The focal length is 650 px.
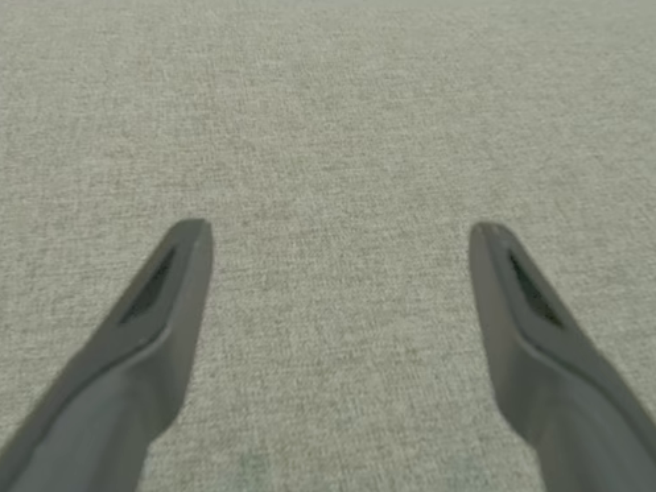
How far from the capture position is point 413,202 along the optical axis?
0.672ft

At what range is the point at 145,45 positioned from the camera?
0.272 m

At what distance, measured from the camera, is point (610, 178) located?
0.219 metres

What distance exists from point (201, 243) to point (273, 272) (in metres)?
0.084

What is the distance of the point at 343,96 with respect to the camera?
24.7 centimetres

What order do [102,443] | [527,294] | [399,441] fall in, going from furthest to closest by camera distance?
[399,441] → [527,294] → [102,443]

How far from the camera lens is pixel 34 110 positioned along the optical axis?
9.12 inches

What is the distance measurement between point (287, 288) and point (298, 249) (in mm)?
15

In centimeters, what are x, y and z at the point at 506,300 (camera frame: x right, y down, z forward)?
(2.4, 0.7, 8.8)

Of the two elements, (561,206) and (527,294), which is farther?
(561,206)

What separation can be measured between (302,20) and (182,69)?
2.91 inches

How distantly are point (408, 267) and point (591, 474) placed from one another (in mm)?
118

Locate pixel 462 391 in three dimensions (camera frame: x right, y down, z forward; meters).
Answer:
(0.033, 0.035, 0.158)

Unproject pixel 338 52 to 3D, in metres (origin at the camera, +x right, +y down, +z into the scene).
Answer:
(0.005, -0.085, 0.276)

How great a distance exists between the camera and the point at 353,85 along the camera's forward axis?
0.837 feet

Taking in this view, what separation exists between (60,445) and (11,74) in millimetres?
227

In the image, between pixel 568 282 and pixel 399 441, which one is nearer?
pixel 399 441

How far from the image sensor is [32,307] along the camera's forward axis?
16.8cm

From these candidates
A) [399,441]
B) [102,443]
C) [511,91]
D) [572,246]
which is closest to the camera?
[102,443]

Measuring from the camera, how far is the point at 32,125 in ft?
0.736

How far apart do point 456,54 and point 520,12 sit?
7.1 cm

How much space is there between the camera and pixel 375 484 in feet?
0.465

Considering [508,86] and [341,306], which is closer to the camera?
[341,306]
